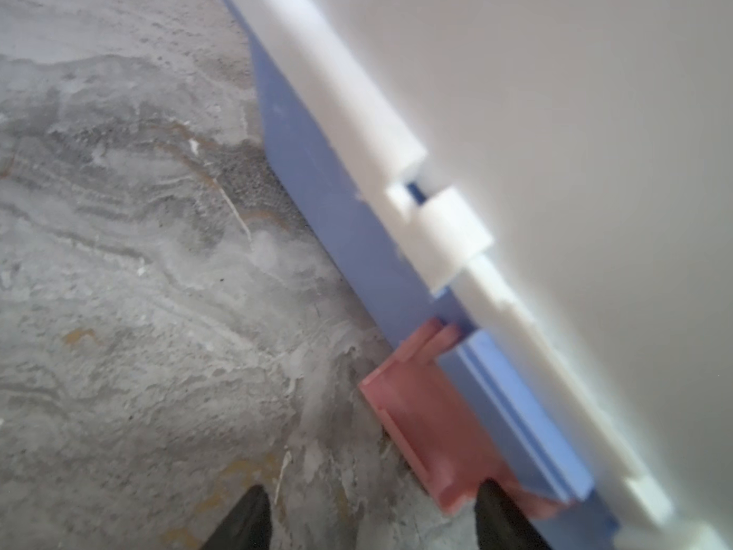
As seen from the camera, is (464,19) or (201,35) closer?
(464,19)

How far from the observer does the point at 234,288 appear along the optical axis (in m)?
0.135

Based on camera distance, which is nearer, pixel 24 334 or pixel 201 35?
pixel 24 334

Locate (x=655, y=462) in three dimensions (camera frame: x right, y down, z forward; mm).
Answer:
(44, 27, 51)

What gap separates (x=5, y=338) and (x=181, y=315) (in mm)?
52

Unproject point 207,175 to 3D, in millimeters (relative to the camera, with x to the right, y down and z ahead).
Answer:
(-65, -38, 150)

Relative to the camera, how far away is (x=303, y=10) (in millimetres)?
72

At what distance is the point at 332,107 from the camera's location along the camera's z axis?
0.070 metres

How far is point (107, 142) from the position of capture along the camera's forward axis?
14.7 centimetres

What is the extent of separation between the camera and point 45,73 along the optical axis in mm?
154

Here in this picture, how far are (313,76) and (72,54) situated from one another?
153 mm

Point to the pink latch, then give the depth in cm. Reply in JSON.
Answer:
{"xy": [429, 434], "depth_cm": 10.5}

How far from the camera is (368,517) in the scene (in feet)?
0.374

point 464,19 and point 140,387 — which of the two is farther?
point 140,387

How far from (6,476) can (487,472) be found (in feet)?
0.451

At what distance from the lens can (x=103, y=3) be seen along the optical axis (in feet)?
0.566

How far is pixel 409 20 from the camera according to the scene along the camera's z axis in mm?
55
